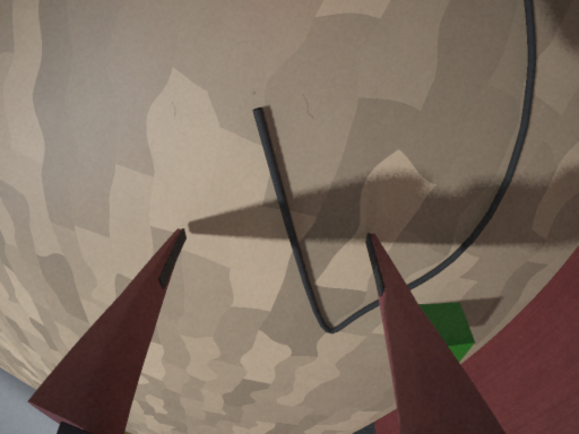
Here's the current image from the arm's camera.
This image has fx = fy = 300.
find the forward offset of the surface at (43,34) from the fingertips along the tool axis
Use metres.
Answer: 0.005 metres
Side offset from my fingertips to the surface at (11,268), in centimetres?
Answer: 26.9 centimetres left
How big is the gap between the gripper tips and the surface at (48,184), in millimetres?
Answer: 149 millimetres
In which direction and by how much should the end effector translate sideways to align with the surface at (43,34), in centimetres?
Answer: 11.6 centimetres left
